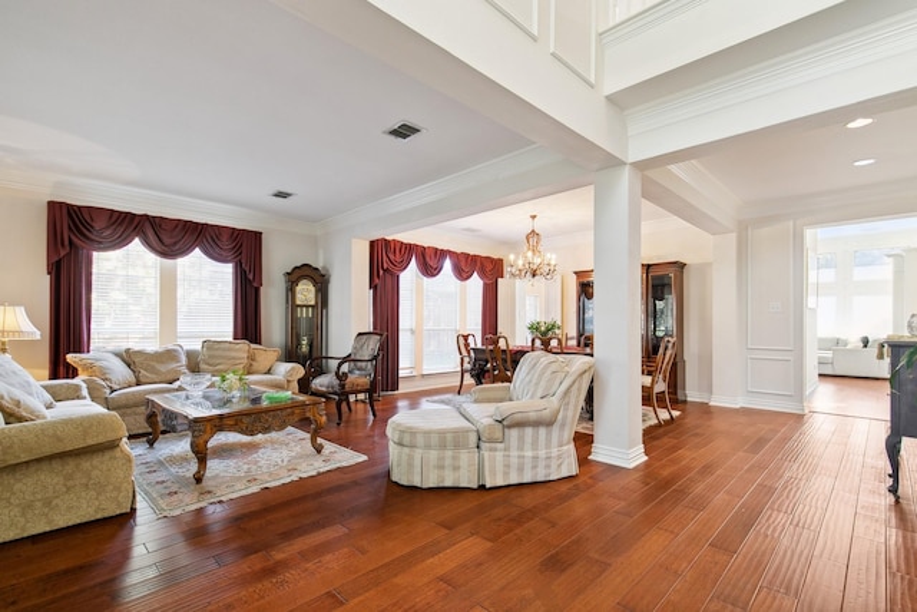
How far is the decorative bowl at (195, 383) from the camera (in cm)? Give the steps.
Edge pixels: (177, 383), (211, 383)
True size ≈ 28.0 cm
Size in pixels = 211 - 177 = 34 px
Focal length ≈ 440 px
Depth = focal length * true size / size in pixels = 440 * 28.0 / 34 = 362.4 cm
